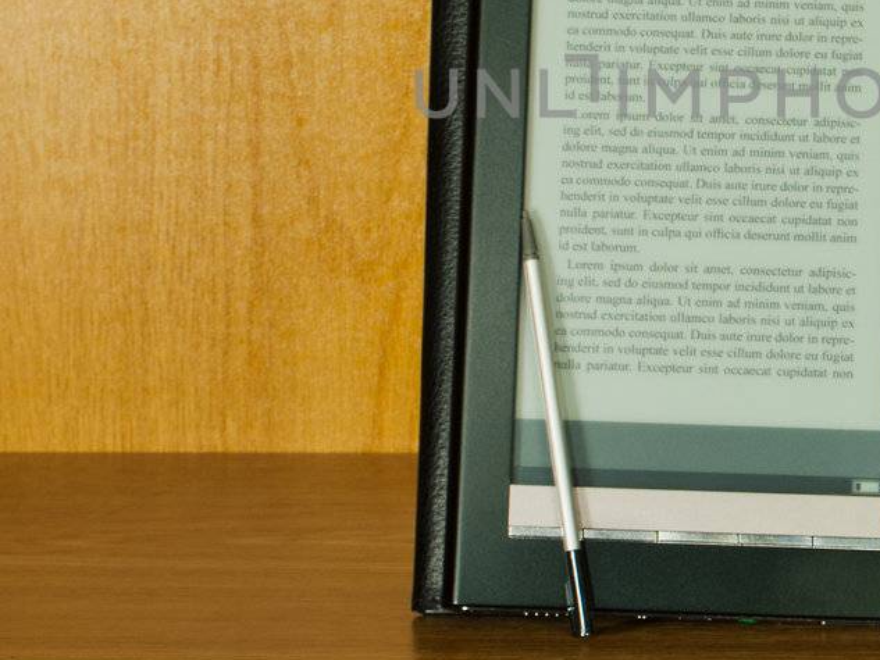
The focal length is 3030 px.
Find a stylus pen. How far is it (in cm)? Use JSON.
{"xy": [555, 438], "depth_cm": 74.1}
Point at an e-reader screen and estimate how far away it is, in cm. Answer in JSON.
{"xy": [715, 193], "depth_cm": 75.5}
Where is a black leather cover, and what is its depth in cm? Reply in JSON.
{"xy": [448, 186], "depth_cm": 76.0}
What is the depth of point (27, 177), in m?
0.92
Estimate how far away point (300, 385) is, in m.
0.92
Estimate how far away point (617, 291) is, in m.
0.75
